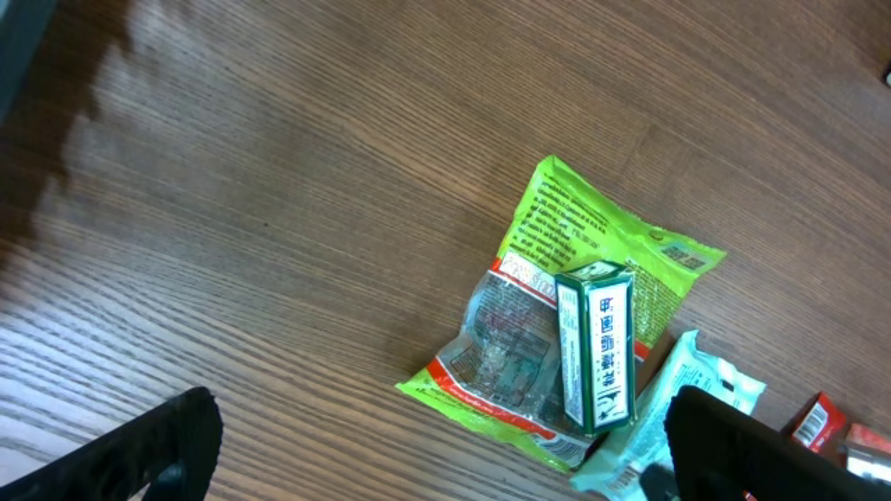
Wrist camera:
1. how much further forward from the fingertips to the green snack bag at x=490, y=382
124 millimetres
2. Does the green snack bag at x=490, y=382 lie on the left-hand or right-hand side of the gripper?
right
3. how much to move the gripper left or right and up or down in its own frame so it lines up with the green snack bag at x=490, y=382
right: 25 millimetres and down: 104 millimetres
